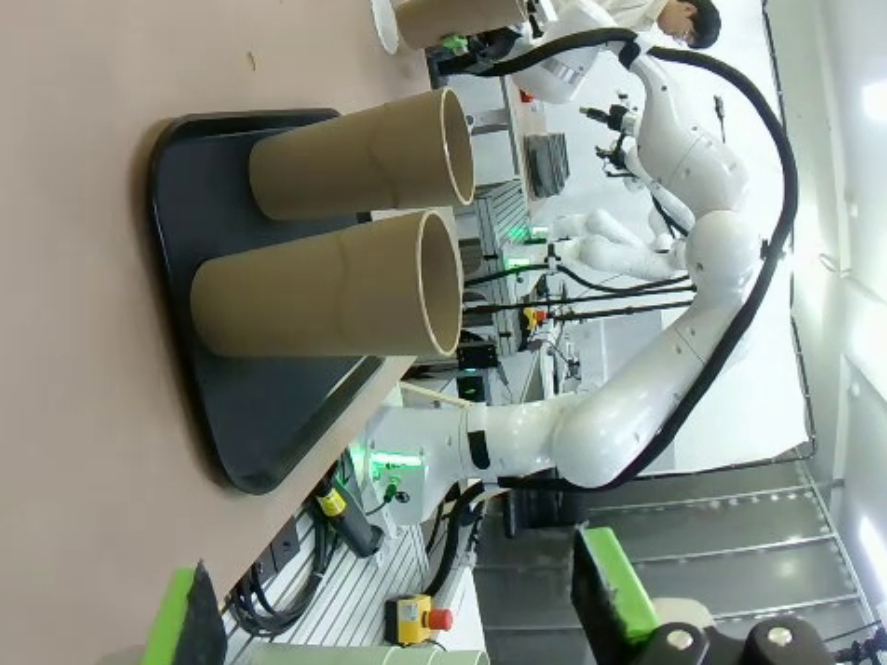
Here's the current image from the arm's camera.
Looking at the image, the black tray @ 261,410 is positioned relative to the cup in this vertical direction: down.
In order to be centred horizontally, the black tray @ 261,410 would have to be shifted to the right.
